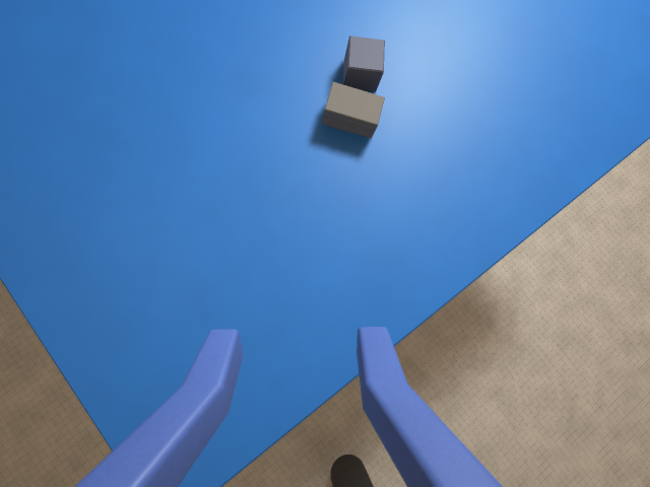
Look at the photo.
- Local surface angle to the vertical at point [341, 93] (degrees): 90°
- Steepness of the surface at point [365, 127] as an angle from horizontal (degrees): 89°
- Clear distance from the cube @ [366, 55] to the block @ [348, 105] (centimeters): 1.5 cm
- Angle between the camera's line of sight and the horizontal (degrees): 79°
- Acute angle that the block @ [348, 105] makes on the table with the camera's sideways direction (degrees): 15°
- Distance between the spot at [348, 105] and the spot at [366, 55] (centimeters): 5.5 cm
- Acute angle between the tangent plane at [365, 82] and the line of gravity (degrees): 0°
